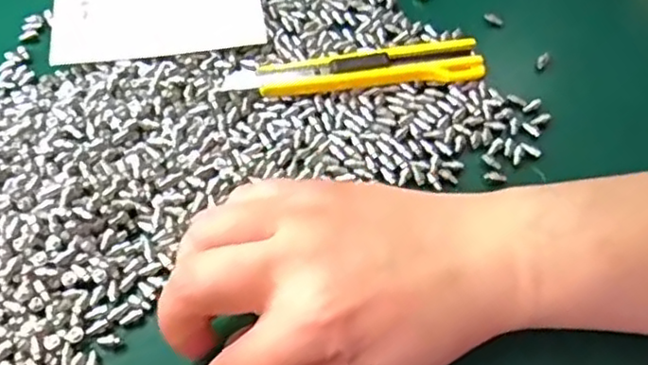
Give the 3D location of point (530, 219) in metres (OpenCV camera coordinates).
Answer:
(0.075, 0.014, 0.244)

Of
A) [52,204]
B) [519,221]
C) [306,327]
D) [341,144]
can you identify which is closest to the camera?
[306,327]

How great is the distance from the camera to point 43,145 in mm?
299

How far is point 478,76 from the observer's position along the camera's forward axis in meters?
0.343

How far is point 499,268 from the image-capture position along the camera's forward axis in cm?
23.4

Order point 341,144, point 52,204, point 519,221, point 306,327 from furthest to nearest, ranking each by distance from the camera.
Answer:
point 341,144
point 52,204
point 519,221
point 306,327

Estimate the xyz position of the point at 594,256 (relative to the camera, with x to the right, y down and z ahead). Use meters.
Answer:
(0.094, 0.026, 0.233)

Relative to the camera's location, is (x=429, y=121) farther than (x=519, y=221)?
Yes

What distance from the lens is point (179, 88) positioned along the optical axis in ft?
1.078

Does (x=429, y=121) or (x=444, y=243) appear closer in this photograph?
(x=444, y=243)

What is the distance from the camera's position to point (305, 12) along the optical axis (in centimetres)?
37.2

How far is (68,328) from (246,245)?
9.5 centimetres

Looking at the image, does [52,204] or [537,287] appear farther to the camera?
[52,204]

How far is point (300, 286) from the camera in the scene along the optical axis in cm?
21.9

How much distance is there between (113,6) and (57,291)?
16.6 centimetres

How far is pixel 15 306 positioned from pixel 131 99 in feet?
0.360

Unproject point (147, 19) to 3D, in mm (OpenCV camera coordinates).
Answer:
(-96, -88, 357)

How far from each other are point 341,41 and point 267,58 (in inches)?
1.62

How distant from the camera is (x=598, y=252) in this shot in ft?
0.765

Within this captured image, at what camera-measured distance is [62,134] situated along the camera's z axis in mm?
301

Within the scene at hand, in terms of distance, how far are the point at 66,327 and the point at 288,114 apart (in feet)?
0.469

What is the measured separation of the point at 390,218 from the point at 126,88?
15.9 cm

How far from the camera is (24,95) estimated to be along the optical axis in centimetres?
32.6
